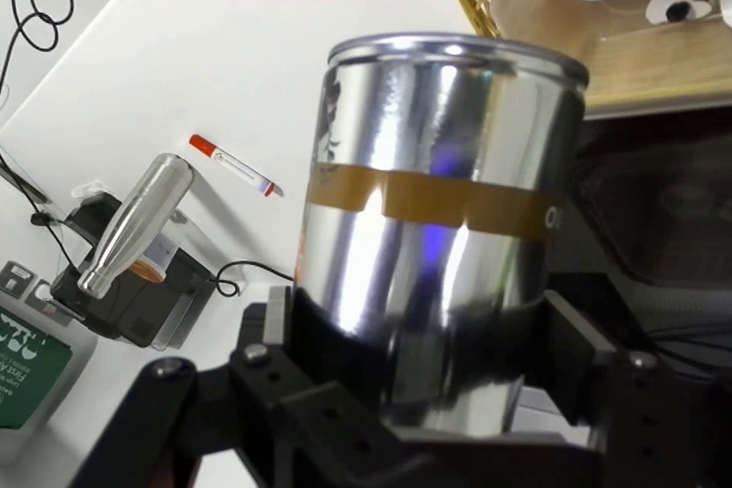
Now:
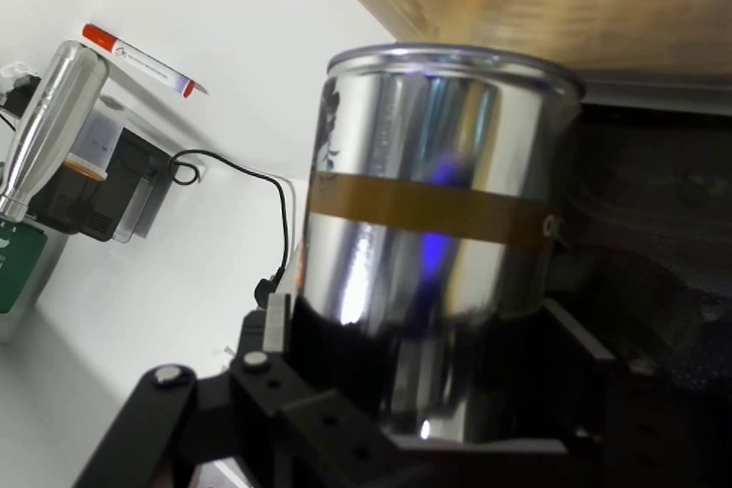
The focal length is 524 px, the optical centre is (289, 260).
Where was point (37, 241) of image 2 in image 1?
[62, 356]
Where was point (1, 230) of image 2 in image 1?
[31, 342]
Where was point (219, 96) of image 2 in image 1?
[291, 198]
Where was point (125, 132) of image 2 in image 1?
[179, 249]
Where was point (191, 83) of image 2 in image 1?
[272, 185]
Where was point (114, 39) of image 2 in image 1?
[214, 147]
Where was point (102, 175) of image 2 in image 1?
[161, 276]
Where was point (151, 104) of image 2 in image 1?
[219, 214]
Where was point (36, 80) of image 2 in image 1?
[110, 196]
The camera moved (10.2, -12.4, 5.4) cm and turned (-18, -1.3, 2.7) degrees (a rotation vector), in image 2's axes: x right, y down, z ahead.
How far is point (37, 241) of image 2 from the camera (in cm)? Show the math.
Same point in image 1: (62, 356)
Lens distortion: small
With the camera's turn undone = (62, 356) rotated by (18, 1.3, -2.7) degrees = (79, 200)
Disparity in x = 79 − 37 = 42 px
Pixels from centre = 79 − 289 = -210 px
Depth = (focal length × move right − pixels from centre × move ahead) / disparity = (524 × 10.2 − (-210) × 5.4) / 42 = (5344.8 − (-1134)) / 42 = 6478.8 / 42 = 154.3 cm
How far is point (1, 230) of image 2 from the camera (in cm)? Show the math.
Same point in image 1: (31, 342)
Lens distortion: small
With the camera's turn undone = (31, 342) rotated by (18, 1.3, -2.7) degrees = (47, 188)
Disparity in x = 47 − 1 = 46 px
Pixels from centre = 47 − 289 = -242 px
Depth = (focal length × move right − pixels from centre × move ahead) / disparity = (524 × 10.2 − (-242) × 5.4) / 46 = (5344.8 − (-1306.8)) / 46 = 6651.6 / 46 = 144.6 cm
